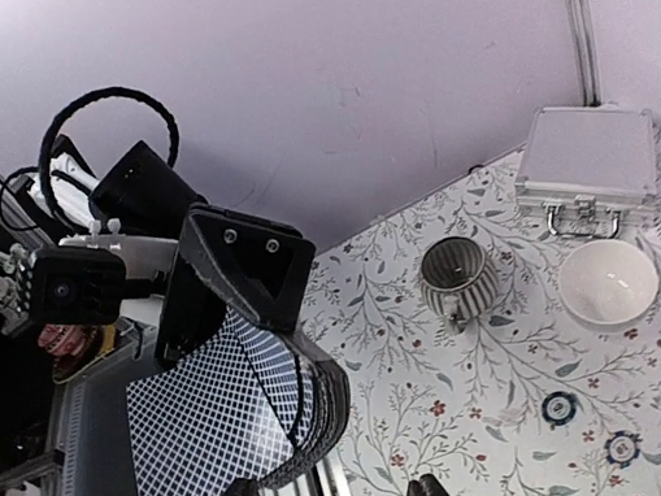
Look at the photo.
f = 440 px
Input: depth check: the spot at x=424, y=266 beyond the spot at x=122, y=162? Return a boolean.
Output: true
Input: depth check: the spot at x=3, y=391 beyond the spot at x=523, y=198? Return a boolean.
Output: true
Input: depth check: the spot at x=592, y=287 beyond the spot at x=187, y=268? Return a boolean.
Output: true
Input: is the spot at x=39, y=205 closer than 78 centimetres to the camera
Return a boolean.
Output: true
